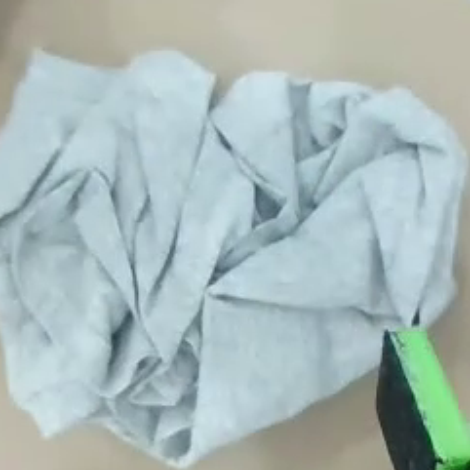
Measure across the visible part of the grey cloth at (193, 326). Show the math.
Actual size ≈ 19.9 cm
Edge pixels: (171, 462), (232, 87)
Size in pixels = √((232 - 171)² + (462 - 87)²) = 380 px
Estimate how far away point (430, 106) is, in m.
0.370
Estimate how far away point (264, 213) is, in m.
0.357
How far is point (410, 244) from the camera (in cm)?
31.6
